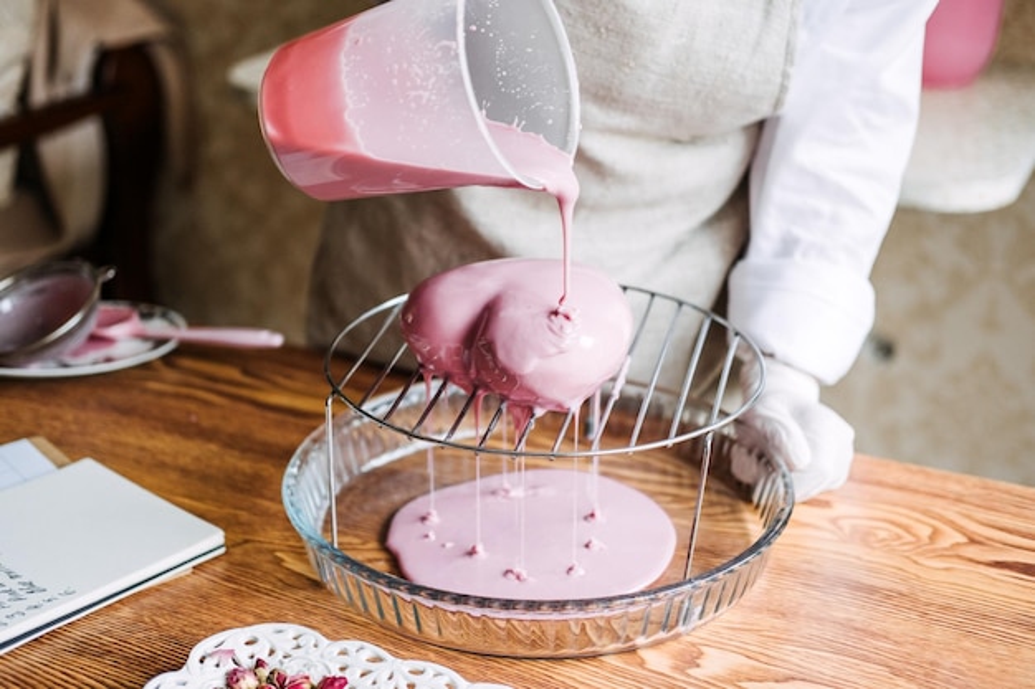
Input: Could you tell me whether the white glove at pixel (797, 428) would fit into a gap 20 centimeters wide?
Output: Yes.
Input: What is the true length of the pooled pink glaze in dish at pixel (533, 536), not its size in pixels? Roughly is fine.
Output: 16 centimeters.
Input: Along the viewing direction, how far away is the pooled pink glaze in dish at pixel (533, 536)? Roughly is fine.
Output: 97 centimeters.
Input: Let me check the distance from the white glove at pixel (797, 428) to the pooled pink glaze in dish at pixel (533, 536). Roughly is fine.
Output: 18 centimeters.
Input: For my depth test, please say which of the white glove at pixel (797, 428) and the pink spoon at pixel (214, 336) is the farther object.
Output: The pink spoon.
